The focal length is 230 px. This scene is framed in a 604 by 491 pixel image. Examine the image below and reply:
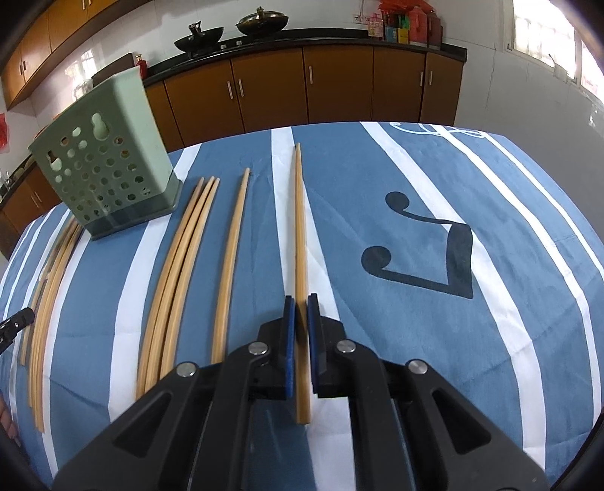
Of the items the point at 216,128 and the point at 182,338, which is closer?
the point at 182,338

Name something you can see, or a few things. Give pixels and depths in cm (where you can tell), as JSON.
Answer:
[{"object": "lone chopstick", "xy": [232, 261], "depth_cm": 15.3}, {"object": "green holder", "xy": [106, 174]}]

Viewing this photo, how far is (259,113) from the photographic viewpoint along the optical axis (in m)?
1.142

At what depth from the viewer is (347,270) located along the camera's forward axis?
0.145m

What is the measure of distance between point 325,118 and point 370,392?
144.2 centimetres

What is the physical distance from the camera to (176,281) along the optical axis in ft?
0.481

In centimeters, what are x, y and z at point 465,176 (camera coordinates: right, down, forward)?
(19.2, -8.2, 21.3)

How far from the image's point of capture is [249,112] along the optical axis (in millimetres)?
1122

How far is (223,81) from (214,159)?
3.502ft

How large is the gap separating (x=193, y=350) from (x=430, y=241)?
176 mm

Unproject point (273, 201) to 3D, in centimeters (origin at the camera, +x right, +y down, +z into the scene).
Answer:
(-2.4, -3.8, 19.6)

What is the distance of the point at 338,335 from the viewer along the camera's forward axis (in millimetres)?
82

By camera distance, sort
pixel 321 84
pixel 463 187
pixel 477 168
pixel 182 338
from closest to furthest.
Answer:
1. pixel 182 338
2. pixel 463 187
3. pixel 477 168
4. pixel 321 84

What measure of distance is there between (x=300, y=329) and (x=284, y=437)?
2.32 inches

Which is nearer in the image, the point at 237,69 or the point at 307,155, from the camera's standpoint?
the point at 307,155

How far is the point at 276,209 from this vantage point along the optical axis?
18.9 cm

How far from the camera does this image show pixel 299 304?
12.8 centimetres

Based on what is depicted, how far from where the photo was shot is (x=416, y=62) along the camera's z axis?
3.184ft
